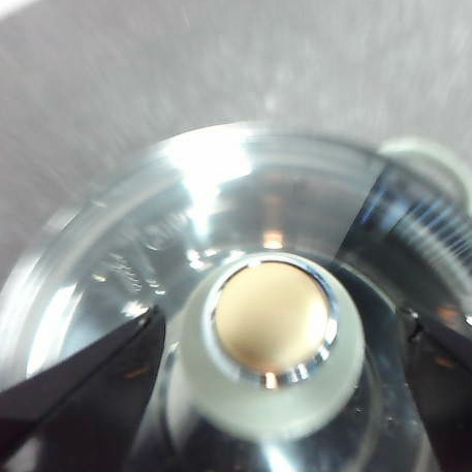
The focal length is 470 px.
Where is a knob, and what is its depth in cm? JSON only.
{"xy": [270, 352], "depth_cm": 15.5}
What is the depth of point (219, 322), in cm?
15.9
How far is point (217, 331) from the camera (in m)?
0.159
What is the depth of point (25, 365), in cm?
20.9
